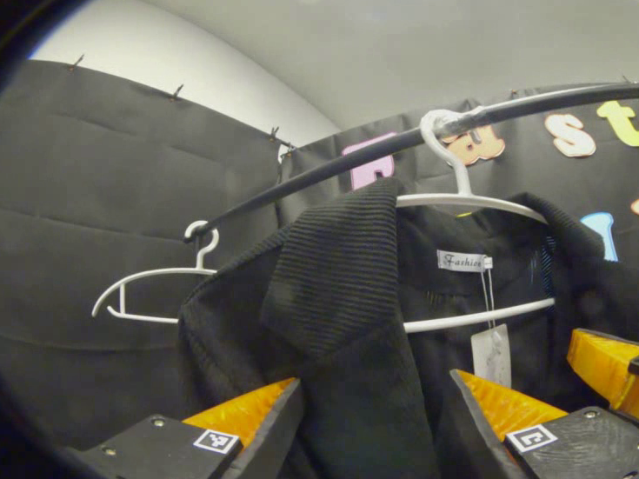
Looking through the camera, the black rail at column 338, row 170 is about 11.5 inches away.
The direct distance between the paper tag at column 490, row 353 and the black rail at column 338, row 170 works out to 10.0 inches.
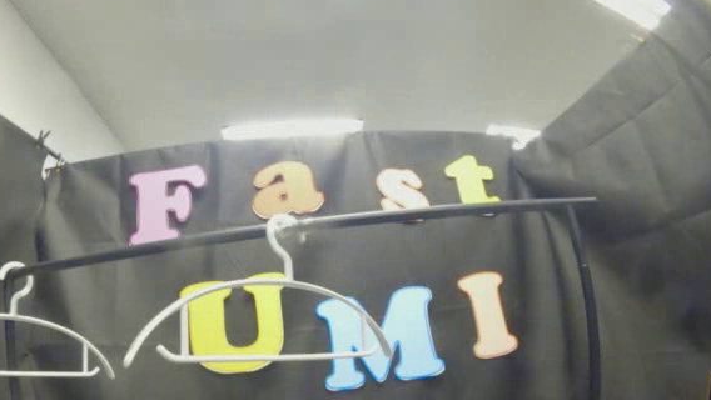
Looking through the camera, the surface at column 321, row 261 is about 46.6 inches away.
The direct distance between the surface at column 321, row 261 and the surface at column 213, row 158 works out to 24.0 inches.
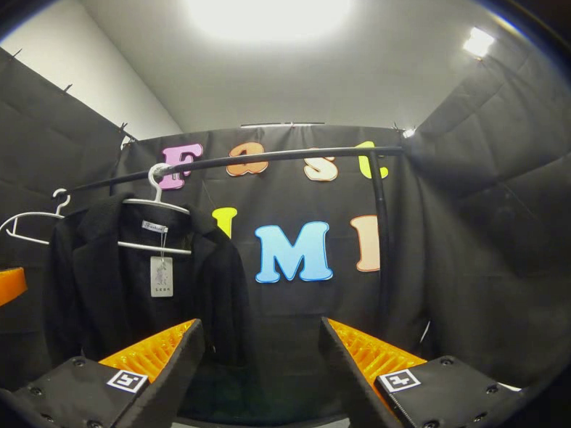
Looking through the camera, the jacket at column 114, row 299 is about 11.1 inches away.
The direct distance between the surface at column 241, row 120 and the jacket at column 114, row 299 works out to 101.4 inches.
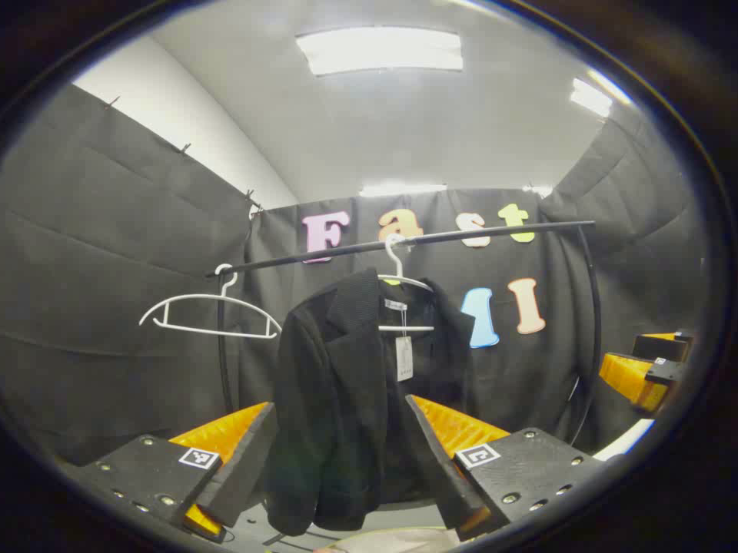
Looking through the camera, the surface at column 222, row 266 is about 22.8 inches away.
The direct distance between the paper tag at column 403, row 357 and the dark rail at column 405, row 243 works out to 10.1 inches.
